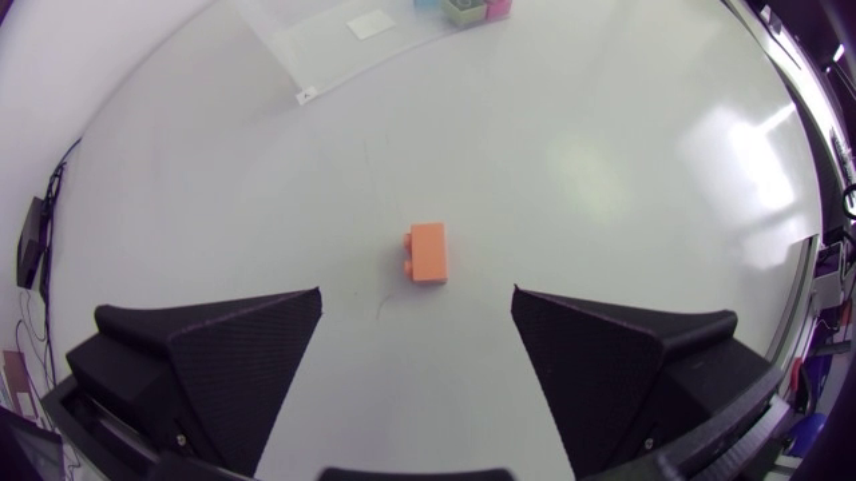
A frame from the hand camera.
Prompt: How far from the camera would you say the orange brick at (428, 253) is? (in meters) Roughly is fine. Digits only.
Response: 0.16

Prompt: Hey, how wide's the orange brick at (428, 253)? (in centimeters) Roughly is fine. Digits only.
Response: 2

